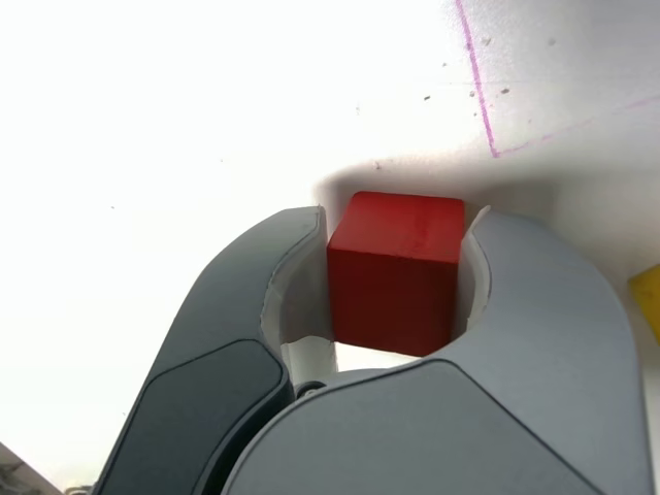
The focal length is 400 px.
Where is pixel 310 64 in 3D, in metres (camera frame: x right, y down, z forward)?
(-0.005, -0.060, 0.131)

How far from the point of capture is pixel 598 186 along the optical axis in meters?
0.125

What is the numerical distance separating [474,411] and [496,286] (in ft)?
0.096

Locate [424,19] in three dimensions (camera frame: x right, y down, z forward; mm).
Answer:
(28, -66, 115)

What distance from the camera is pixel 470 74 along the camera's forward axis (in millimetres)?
119

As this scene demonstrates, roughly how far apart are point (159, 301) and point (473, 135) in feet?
0.604

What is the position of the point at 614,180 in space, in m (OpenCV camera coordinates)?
(0.089, -0.021, 0.123)

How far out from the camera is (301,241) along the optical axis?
0.102 metres

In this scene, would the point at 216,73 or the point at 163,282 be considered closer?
the point at 216,73

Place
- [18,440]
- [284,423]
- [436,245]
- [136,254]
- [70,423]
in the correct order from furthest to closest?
[18,440]
[70,423]
[136,254]
[436,245]
[284,423]

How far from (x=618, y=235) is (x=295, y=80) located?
0.390 ft

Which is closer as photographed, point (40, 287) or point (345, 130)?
point (345, 130)

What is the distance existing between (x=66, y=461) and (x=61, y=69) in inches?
17.54

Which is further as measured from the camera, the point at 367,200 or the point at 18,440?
the point at 18,440

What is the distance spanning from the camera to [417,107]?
129 millimetres

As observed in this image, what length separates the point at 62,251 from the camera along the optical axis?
0.227m

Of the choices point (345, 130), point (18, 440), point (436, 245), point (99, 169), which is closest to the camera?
point (436, 245)

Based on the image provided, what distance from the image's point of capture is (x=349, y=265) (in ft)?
0.384

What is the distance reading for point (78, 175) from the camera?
0.191 metres

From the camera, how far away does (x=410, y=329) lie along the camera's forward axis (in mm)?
119

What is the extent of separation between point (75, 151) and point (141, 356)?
0.142m

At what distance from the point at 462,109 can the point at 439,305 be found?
0.202ft

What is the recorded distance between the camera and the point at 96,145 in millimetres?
177
